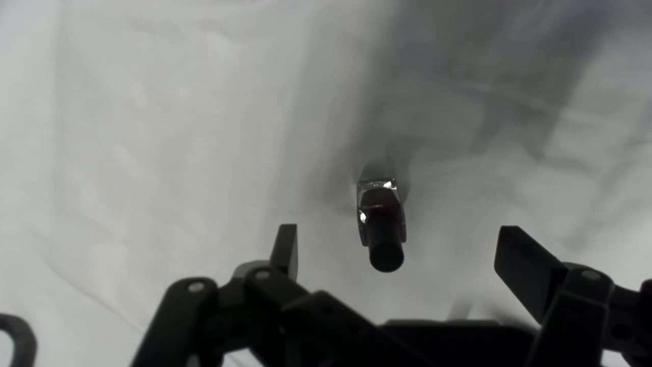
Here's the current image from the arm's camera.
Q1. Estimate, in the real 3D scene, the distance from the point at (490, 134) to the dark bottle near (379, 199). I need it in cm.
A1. My estimate is 8 centimeters.

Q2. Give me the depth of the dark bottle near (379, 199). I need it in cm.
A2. Roughly 22 centimeters from the viewpoint.

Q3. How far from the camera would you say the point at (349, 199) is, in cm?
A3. I'd estimate 26 centimeters.

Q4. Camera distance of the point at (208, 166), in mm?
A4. Approximately 259 millimeters.

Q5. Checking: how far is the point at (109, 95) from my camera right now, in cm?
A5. 25 centimeters or so.

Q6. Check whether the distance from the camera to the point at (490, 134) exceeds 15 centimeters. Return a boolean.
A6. True

